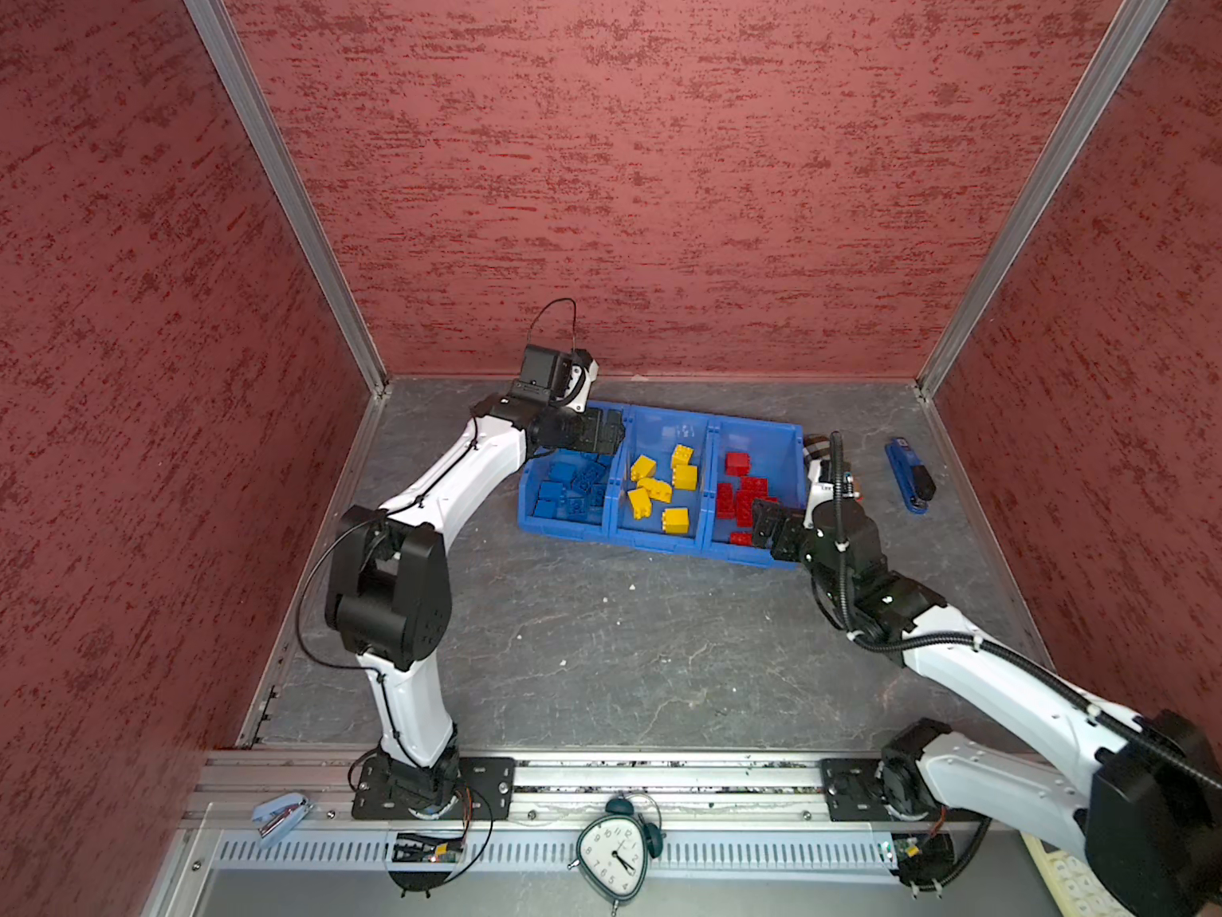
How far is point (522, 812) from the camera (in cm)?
74.8
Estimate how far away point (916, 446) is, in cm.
112.5
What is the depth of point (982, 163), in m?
0.91
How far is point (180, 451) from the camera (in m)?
0.73
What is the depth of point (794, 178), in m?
0.92
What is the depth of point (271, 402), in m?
0.92
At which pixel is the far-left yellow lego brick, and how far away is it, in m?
(657, 489), 1.040 m
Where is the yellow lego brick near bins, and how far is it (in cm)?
(681, 465), 106.7 cm
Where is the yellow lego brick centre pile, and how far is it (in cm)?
(684, 476), 104.9 cm
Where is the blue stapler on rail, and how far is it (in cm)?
(272, 817), 72.7 cm
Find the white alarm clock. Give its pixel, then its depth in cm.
(620, 836), 69.3 cm
